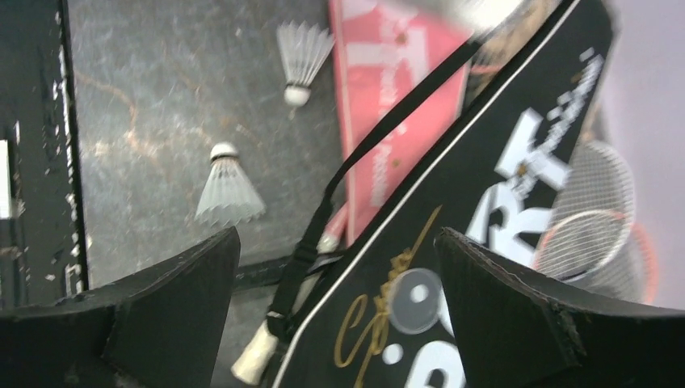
**Question:** Tell me where the white shuttlecock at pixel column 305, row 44 is, measured from the fingertips: x, y, z in m, camera axes x forward, y right, z down.
**Answer:** (0.211, -0.035, -0.173)

